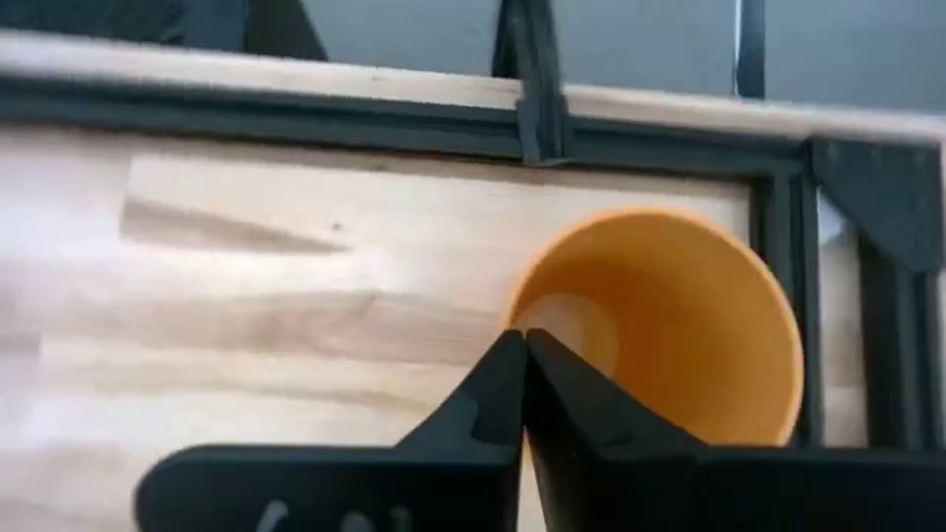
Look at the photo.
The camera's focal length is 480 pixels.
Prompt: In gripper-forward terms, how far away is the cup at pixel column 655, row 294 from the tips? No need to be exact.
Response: approximately 2 inches

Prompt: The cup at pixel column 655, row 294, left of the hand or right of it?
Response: right

